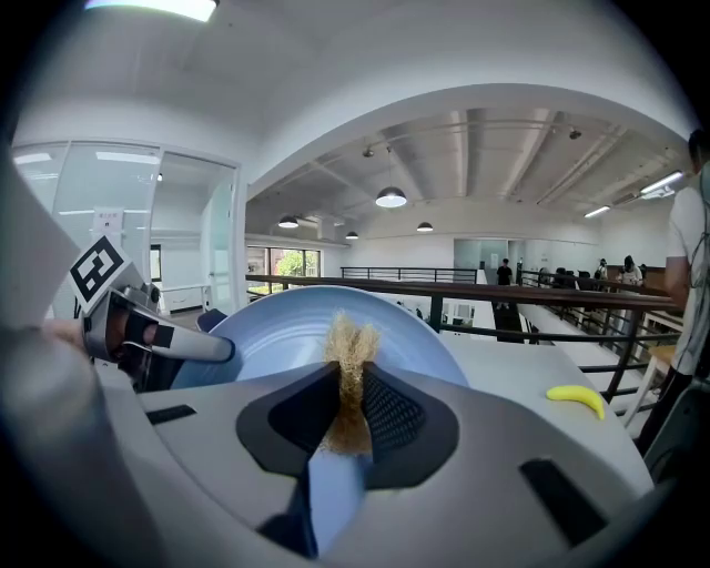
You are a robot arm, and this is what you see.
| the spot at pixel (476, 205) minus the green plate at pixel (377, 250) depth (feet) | not found |
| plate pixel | (290, 334) |
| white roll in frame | 0 |
